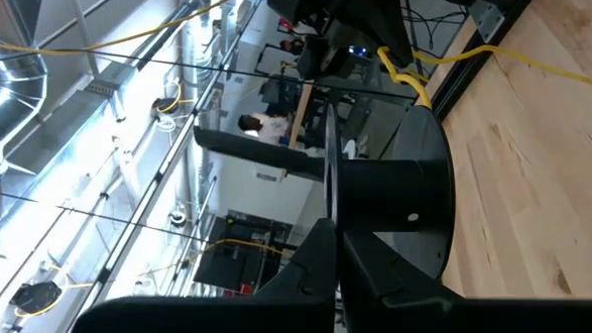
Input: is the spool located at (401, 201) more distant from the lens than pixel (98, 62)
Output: no
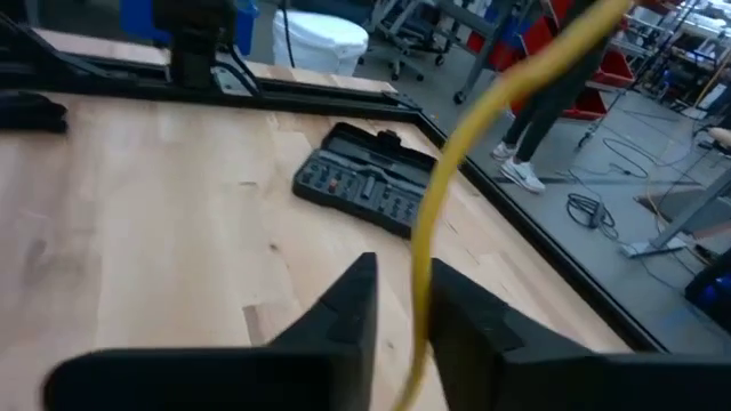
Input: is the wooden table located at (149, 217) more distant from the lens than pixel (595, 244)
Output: no
